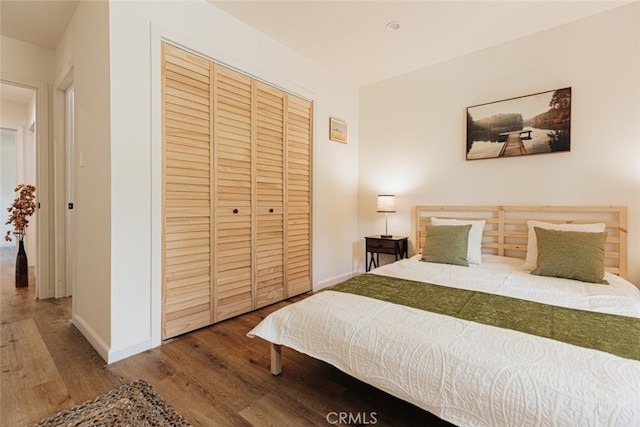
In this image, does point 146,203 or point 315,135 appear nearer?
point 146,203

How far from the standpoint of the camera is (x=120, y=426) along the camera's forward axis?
1.38 meters

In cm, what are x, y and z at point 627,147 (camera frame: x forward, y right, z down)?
(246, 257, -55)

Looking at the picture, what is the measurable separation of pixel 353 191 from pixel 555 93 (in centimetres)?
235

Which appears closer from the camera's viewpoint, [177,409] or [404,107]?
[177,409]

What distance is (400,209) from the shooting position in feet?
12.3

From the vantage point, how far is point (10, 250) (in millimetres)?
5980

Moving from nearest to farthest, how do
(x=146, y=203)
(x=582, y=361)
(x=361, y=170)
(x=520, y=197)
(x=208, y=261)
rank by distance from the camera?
(x=582, y=361), (x=146, y=203), (x=208, y=261), (x=520, y=197), (x=361, y=170)

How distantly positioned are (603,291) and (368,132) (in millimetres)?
2945

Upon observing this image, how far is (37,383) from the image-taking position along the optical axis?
1723 mm

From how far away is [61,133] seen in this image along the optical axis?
10.1 ft

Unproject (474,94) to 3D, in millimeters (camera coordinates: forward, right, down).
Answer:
(3201, 1681, -1295)

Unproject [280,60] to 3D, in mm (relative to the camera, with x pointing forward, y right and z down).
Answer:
(3035, -408, -1579)

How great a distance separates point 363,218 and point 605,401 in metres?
3.29

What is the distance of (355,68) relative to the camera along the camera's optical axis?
3570 mm

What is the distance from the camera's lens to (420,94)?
358cm

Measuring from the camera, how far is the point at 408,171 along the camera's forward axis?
370 cm

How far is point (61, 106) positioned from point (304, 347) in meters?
3.56

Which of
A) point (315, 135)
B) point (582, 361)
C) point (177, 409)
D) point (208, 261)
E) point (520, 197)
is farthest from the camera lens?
point (315, 135)

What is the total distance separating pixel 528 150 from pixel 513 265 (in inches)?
44.7

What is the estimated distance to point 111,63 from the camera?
1.91 metres

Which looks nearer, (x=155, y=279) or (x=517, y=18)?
(x=155, y=279)

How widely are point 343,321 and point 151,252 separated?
1.47 metres
